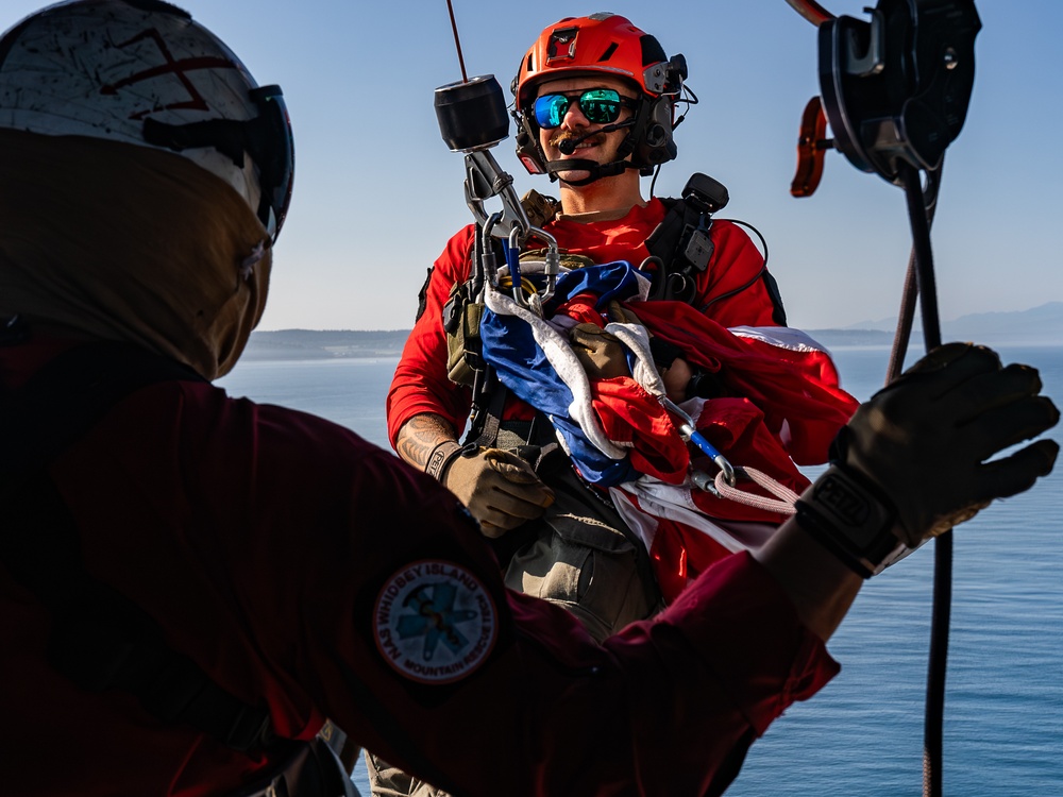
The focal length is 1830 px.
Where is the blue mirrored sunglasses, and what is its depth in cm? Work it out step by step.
Location: (587, 104)
Edges: (534, 112), (635, 102)
Size in the image = sqrt((635 - 534)^2 + (112 - 102)^2) = 101 px
Real size: about 14.9 cm
Distance from the camera = focal length * real size / size in the image = 1830 * 14.9 / 101 = 270.0 cm
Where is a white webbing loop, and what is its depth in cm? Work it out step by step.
Location: (759, 499)
Edges: (715, 479), (795, 502)
Size in the image = sqrt((795 - 715)^2 + (502 - 479)^2) = 83 px
Real size: about 10.4 cm
Distance from the camera = focal length * real size / size in the image = 1830 * 10.4 / 83 = 229.3 cm
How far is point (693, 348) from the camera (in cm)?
245.5
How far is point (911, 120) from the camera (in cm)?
155.0
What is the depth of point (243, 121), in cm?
159.0
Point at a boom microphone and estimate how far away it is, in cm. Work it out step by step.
Location: (580, 139)
Edges: (557, 148), (634, 120)
Size in the image = sqrt((634 - 557)^2 + (148 - 120)^2) = 82 px
Real size: about 11.9 cm
Distance from the camera = focal length * real size / size in the image = 1830 * 11.9 / 82 = 265.6 cm
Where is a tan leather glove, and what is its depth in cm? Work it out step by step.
Location: (930, 454)
Edges: (813, 535), (1039, 377)
Size in the image = sqrt((1039 - 813)^2 + (535 - 377)^2) = 276 px
Real size: about 22.6 cm
Distance from the camera = focal length * real size / size in the image = 1830 * 22.6 / 276 = 149.8 cm
